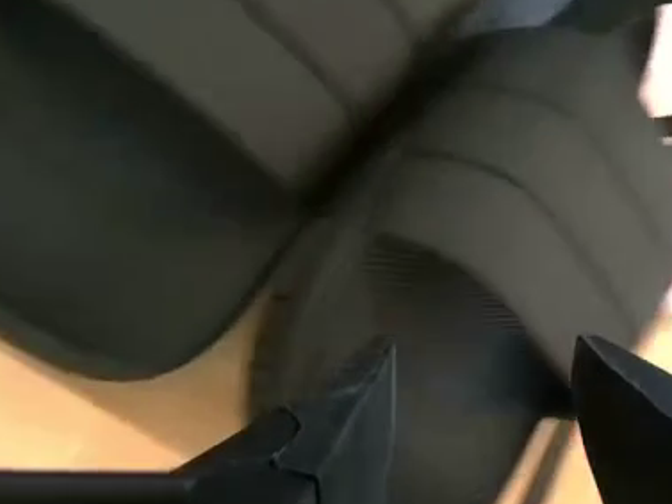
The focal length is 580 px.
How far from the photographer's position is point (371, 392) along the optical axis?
95mm

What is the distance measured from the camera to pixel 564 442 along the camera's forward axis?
0.39m

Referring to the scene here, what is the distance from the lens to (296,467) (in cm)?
6.6

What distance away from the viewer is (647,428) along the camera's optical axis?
2.81 inches

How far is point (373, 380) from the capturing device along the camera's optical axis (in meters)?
0.09

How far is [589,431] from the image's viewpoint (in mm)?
90

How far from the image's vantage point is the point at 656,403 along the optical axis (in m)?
0.07

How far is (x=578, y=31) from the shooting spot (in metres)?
0.17

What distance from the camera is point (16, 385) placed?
0.851 ft

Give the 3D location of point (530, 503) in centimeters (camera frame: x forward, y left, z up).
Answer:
(37.3, -13.1, -17.0)
